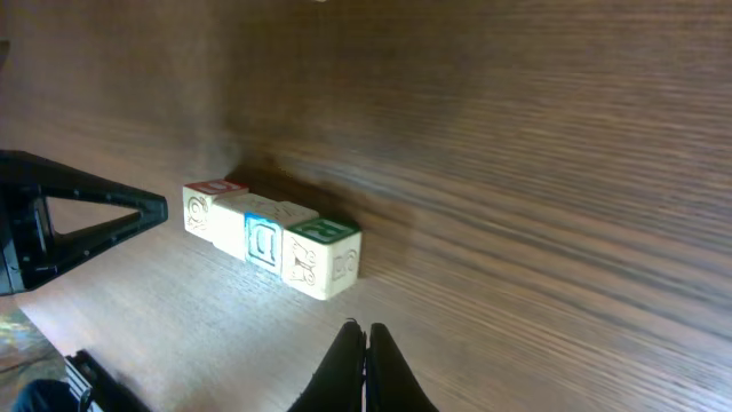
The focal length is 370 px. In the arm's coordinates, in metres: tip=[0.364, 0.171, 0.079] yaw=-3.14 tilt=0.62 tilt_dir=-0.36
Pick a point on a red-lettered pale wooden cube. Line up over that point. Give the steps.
Red-lettered pale wooden cube: pixel (201, 192)
Going straight down, the gripper lands at: (471, 249)
Offset right in the image: about -0.155 m
Offset up in the image: about 0.012 m
Image right, in the arm's axes = (cos(yaw), sin(yaw)) = (cos(-3.14), sin(-3.14)) = (-1.000, -0.002)
Image up, in the arm's axes = (-sin(yaw), cos(yaw)) = (0.002, -1.000)
Move = offset right * image right + offset up * image up = -0.155 * (-1.000, -0.002) + 0.012 * (0.002, -1.000) = (0.155, -0.012) m
Goal = tip + move = (0.364, 0.171) + (0.155, -0.012) = (0.519, 0.159) m
Distance to move = sqrt(0.155^2 + (-0.012)^2) = 0.155 m
Lined up before the move (within 0.02 m)? 0.155 >= 0.02, so no
